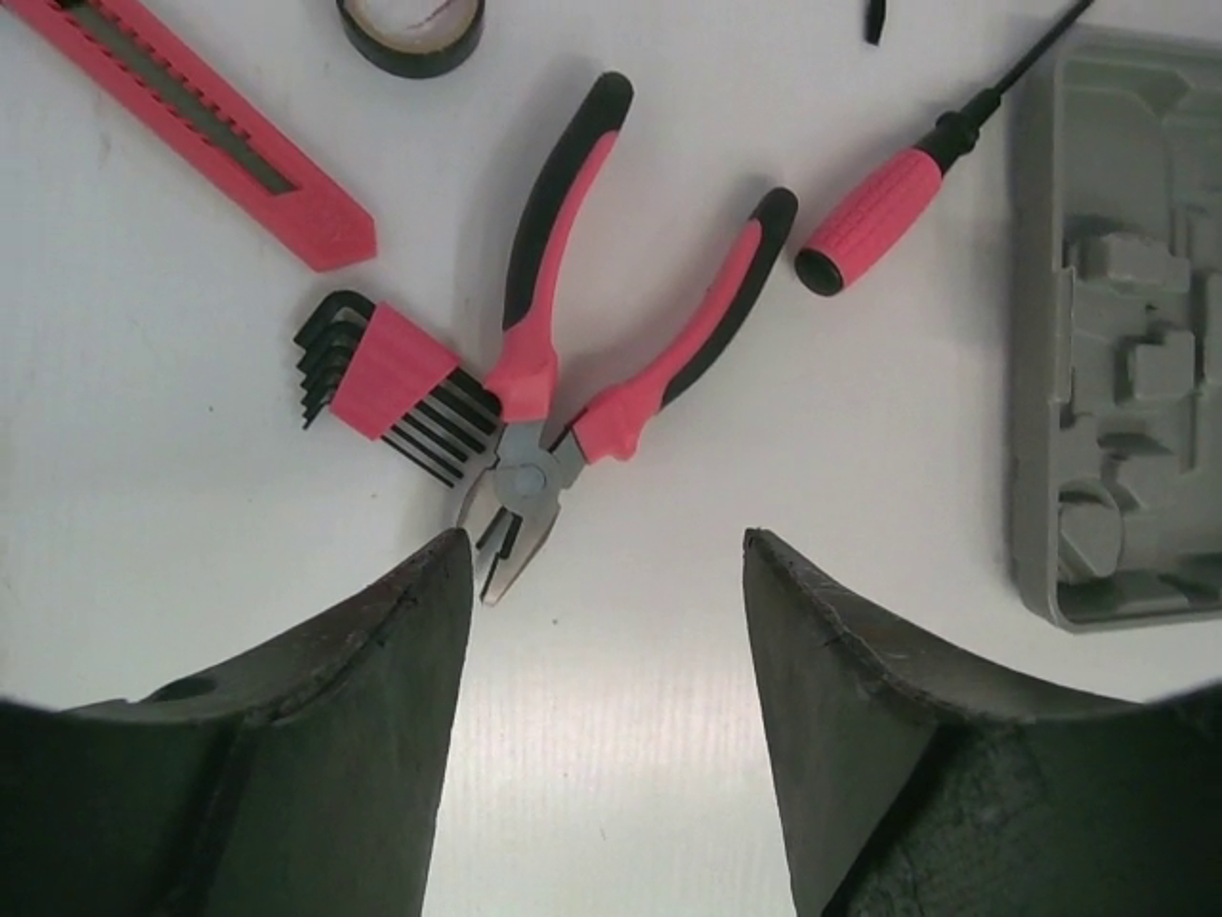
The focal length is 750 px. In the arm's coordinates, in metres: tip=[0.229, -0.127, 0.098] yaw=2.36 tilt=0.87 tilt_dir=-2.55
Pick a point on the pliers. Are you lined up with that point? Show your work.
Pliers: at (510, 507)
Where the gripper would land if it went straight down: (552, 517)
Gap right in the picture ≈ -0.013 m
Gap up in the picture ≈ 0.003 m
Picture right, in the arm's axes = (cos(yaw), sin(yaw)) = (cos(2.36), sin(2.36)) = (-0.710, 0.704)
Picture up, in the arm's axes = (-sin(yaw), cos(yaw)) = (-0.704, -0.710)
Move = gap right × picture right + gap up × picture up = -0.013 × (-0.710, 0.704) + 0.003 × (-0.704, -0.710) = (0.007, -0.011) m
Target = tip + move = (0.229, -0.127) + (0.007, -0.011) = (0.236, -0.138) m
Distance to move = √(0.007² + (-0.011)²) = 0.013 m
Lined up (within 0.02 m)? 0.013 < 0.02, so yes
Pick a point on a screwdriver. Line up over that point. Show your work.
Screwdriver: at (888, 201)
Where the gripper would land if it went straight down: (552, 517)
Gap right in the picture ≈ 0.108 m
Gap up in the picture ≈ 0.097 m
Picture right, in the arm's axes = (cos(yaw), sin(yaw)) = (cos(2.36), sin(2.36)) = (-0.710, 0.704)
Picture up, in the arm's axes = (-sin(yaw), cos(yaw)) = (-0.704, -0.710)
Move = gap right × picture right + gap up × picture up = 0.108 × (-0.710, 0.704) + 0.097 × (-0.704, -0.710) = (-0.145, 0.007) m
Target = tip + move = (0.229, -0.127) + (-0.145, 0.007) = (0.084, -0.120) m
Distance to move = √((-0.145)² + 0.007²) = 0.145 m
Lined up before the move (within 0.02 m)? 0.145 ≥ 0.02, so no
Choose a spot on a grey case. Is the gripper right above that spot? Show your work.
Grey case: at (1117, 132)
Where the gripper would land if it went straight down: (552, 517)
Gap right in the picture ≈ 0.211 m
Gap up in the picture ≈ 0.134 m
Picture right, in the arm's axes = (cos(yaw), sin(yaw)) = (cos(2.36), sin(2.36)) = (-0.710, 0.704)
Picture up, in the arm's axes = (-sin(yaw), cos(yaw)) = (-0.704, -0.710)
Move = gap right × picture right + gap up × picture up = 0.211 × (-0.710, 0.704) + 0.134 × (-0.704, -0.710) = (-0.244, 0.053) m
Target = tip + move = (0.229, -0.127) + (-0.244, 0.053) = (-0.015, -0.074) m
Distance to move = √((-0.244)² + 0.053²) = 0.250 m
Lined up (within 0.02 m)? 0.250 ≥ 0.02, so no
